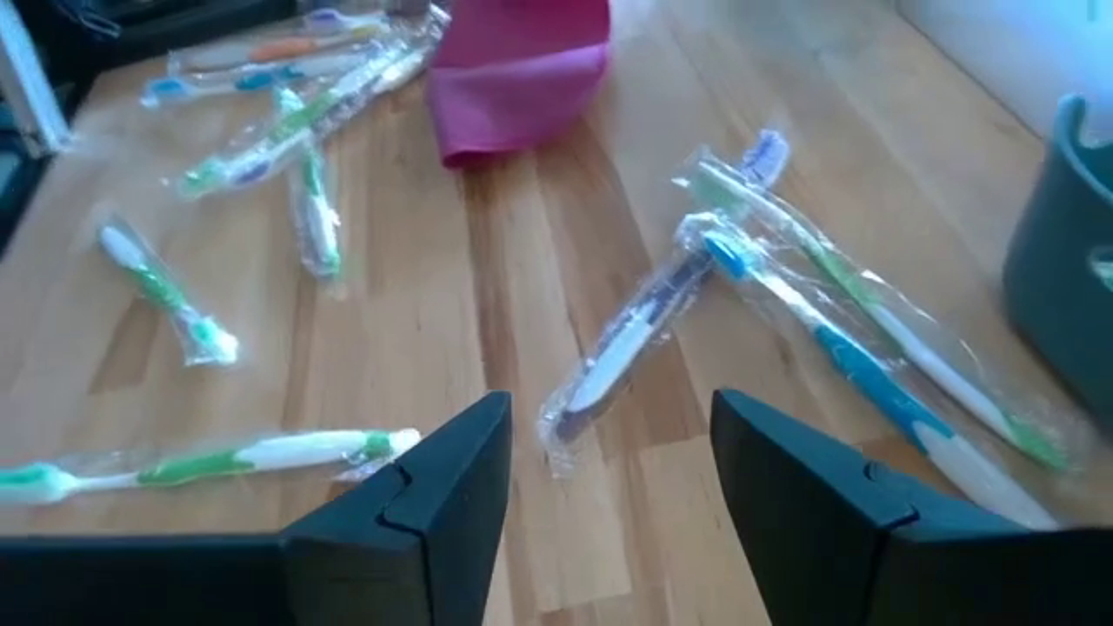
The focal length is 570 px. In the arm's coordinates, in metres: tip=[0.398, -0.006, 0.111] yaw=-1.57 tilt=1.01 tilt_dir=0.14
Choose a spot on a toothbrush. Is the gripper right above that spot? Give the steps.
Toothbrush: at (37, 484)
Where the gripper would land: (669, 553)
Offset right in the picture ≈ -0.275 m
Offset up in the picture ≈ 0.036 m
Picture right, in the arm's axes = (cos(yaw), sin(yaw)) = (cos(-1.57), sin(-1.57)) = (0.001, -1.000)
Picture up, in the arm's axes = (-sin(yaw), cos(yaw)) = (1.000, 0.001)
Move = offset right × picture right + offset up × picture up = -0.275 × (0.001, -1.000) + 0.036 × (1.000, 0.001) = (0.036, 0.275) m
Goal = tip + move = (0.398, -0.006) + (0.036, 0.275) = (0.434, 0.269) m
Length of the move = √(0.036² + 0.275²) = 0.277 m
Lined up (within 0.02 m)? 0.277 ≥ 0.02, so no
